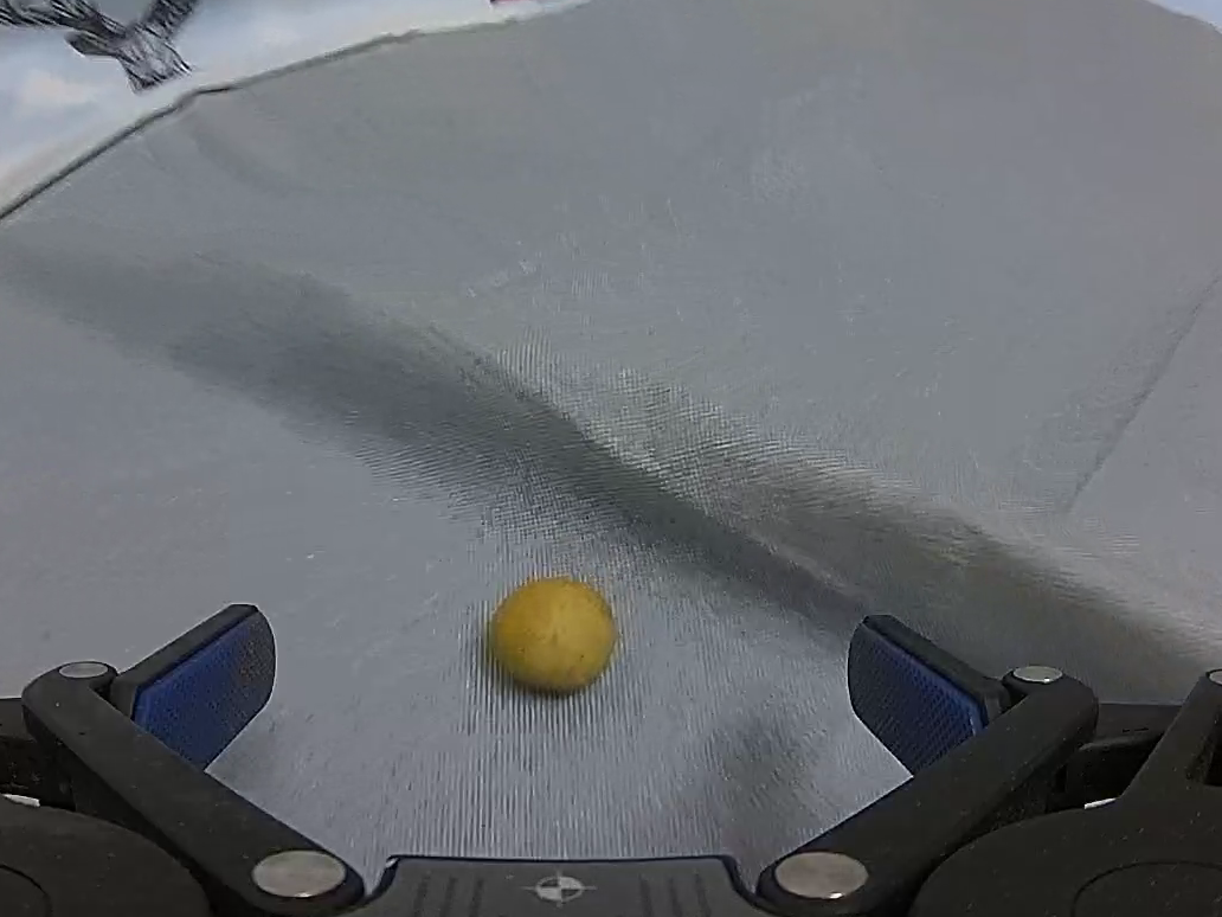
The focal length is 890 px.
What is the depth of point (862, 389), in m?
0.233
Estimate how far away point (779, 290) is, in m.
0.266
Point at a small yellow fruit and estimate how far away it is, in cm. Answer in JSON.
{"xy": [554, 633], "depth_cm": 17.4}
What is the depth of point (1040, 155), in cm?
33.7
